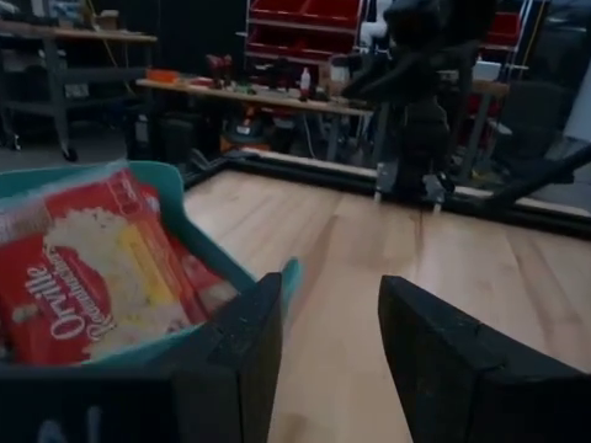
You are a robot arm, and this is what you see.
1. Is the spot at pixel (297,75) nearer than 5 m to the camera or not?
yes
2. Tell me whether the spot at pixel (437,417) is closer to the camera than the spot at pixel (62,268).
yes
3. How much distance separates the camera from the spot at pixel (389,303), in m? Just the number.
0.095
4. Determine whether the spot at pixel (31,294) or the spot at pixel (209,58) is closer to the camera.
spot at pixel (31,294)
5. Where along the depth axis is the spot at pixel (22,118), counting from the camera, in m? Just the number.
3.416
